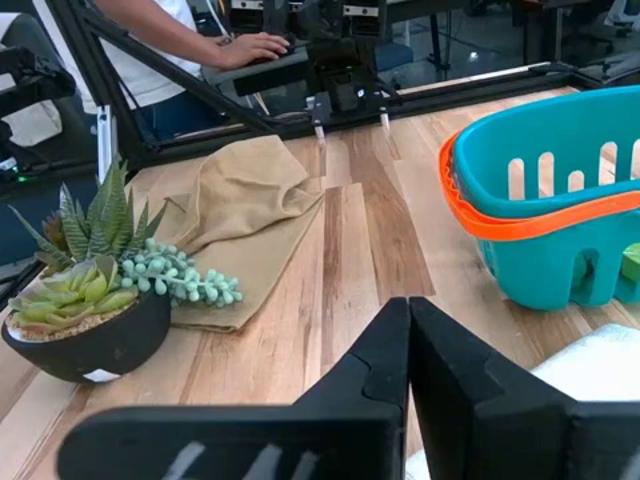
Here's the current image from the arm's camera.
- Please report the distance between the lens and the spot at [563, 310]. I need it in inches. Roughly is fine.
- I'd estimate 11 inches.
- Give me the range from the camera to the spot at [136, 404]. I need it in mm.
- Close to 303 millimeters.
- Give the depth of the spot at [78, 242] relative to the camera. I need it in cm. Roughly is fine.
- Around 32 centimeters.
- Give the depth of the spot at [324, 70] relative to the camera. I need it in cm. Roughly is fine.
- 68 centimeters.
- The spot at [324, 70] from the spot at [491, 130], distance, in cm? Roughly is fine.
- 41 centimeters or so.
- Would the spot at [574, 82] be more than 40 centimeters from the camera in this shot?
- yes
